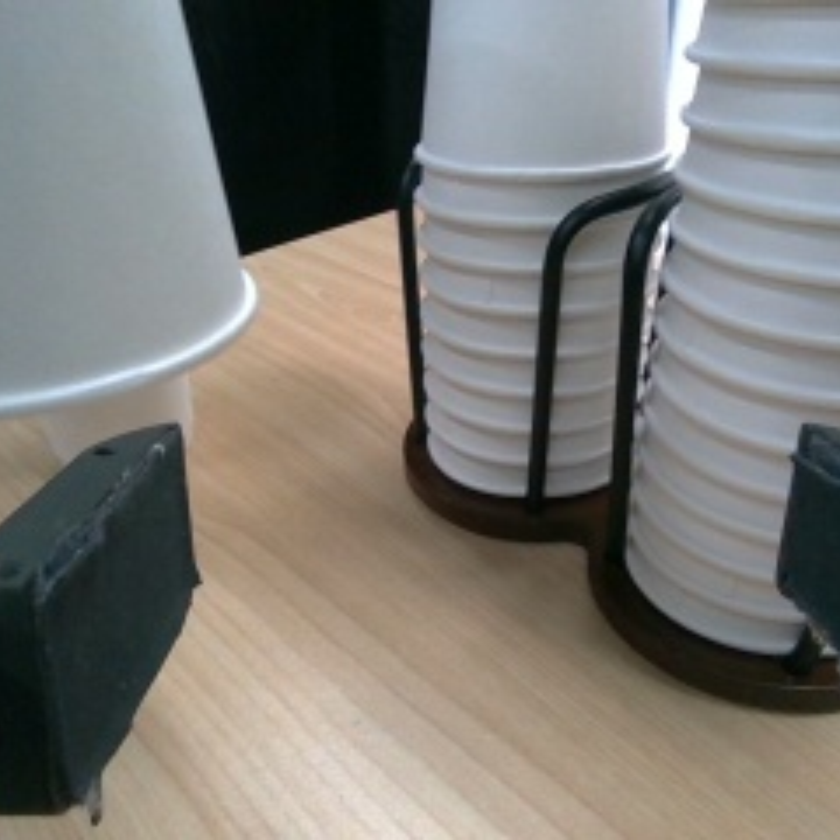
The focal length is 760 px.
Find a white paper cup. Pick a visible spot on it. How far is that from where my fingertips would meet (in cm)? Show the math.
Where the fingertips would meet: pixel (479, 463), depth ≈ 11.2 cm
White paper cup: pixel (547, 68), depth ≈ 21.8 cm
Ahead = object depth - fingertip depth = 21.8 - 11.2 = 10.6 cm
Right of the fingertips ≈ 2.8 cm
Down from the fingertips ≈ -10.7 cm
Straight-line distance = sqrt(ahead^2 + right^2 + down^2) = sqrt(10.6^2 + 2.8^2 + (-10.7)^2) = 15.3 cm
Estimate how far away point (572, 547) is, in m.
0.284
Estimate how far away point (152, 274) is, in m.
0.125
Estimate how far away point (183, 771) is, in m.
0.214
